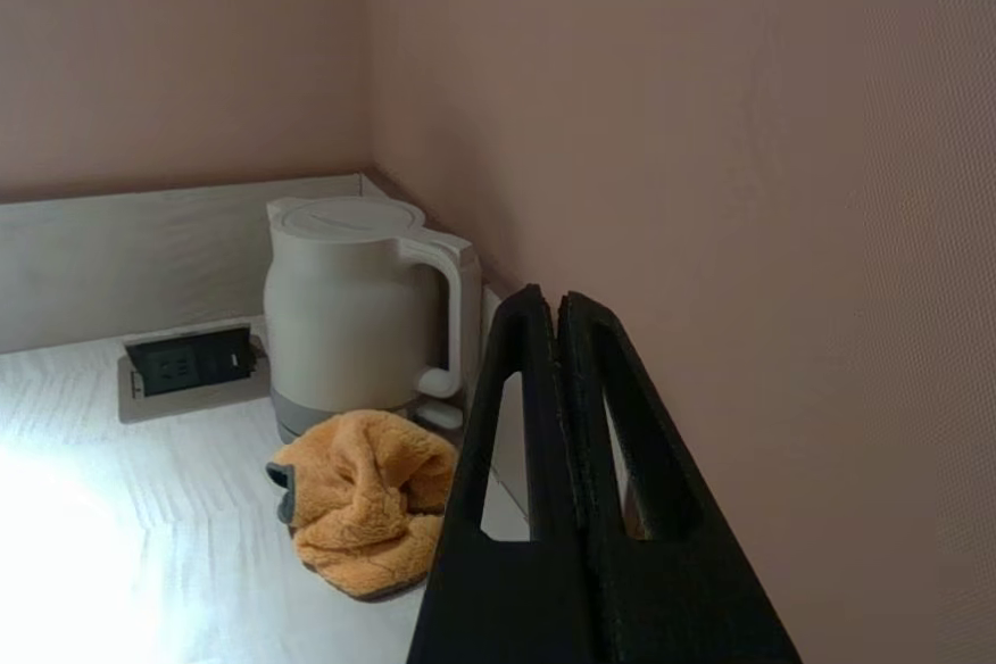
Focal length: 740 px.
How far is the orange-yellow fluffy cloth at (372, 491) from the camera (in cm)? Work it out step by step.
Physical size ≈ 12.7 cm
Edges: (347, 412), (403, 589)
Apparent size = sqrt((403 - 347)^2 + (589 - 412)^2) = 186 px
Distance from the camera = focal length * physical size / apparent size = 740 * 12.7 / 186 = 50.5 cm
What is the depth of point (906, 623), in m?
0.285
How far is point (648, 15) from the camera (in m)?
0.355
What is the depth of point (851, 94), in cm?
26.5
